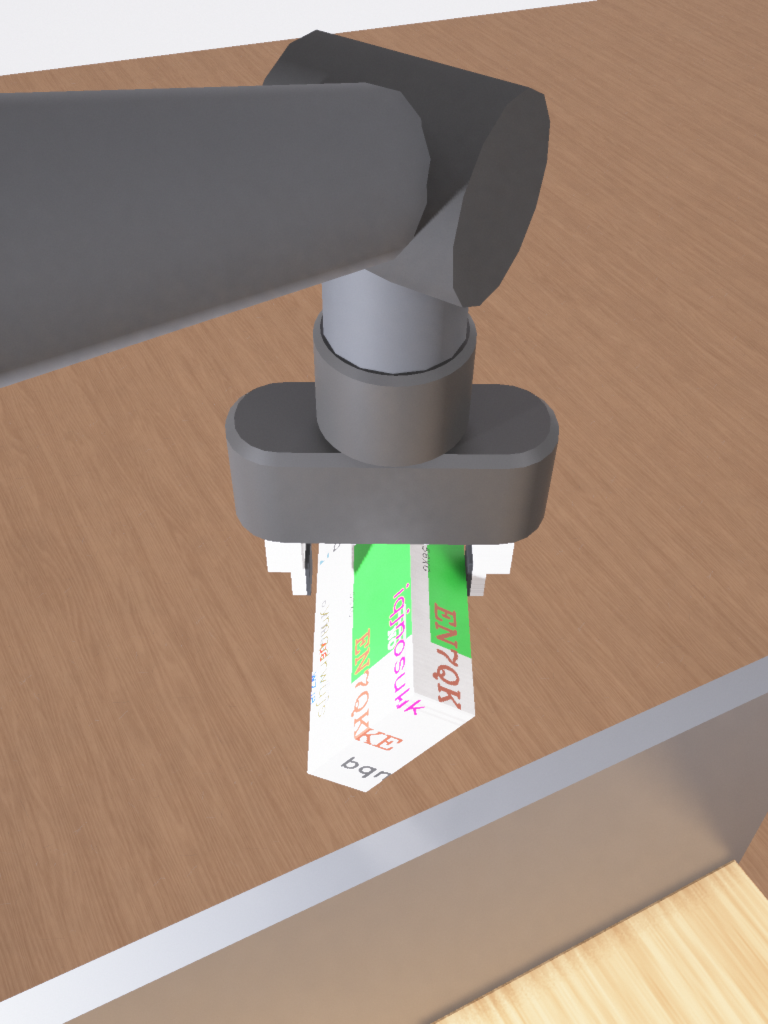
> How far back from the lens is the box located at (387, 658) (metres)? Number only.
0.513
> quick q: pixel (150, 123) under 0.5 m from the cam? (yes/no)
Yes.
> How far does pixel (127, 709) lie from the point of view of this shot (metres)? Number only.
1.969
> How far off is pixel (334, 879) from whoever took this picture (metres)? Number only.
0.502
> In the actual world, the box located at (387, 658) is how far from pixel (356, 83) (metres)? Number only.
0.266
> Between pixel (127, 709) and pixel (499, 378), how far is it (metres)? Number only.
1.333
